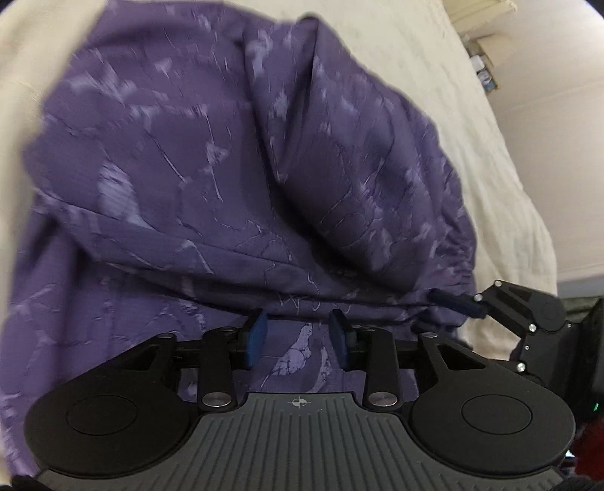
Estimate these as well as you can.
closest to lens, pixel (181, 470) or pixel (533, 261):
Pixel (181, 470).
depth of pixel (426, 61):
372 mm.
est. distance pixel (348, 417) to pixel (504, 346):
411 mm.
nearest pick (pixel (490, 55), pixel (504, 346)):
Pixel (504, 346).
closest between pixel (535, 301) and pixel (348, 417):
Pixel (348, 417).
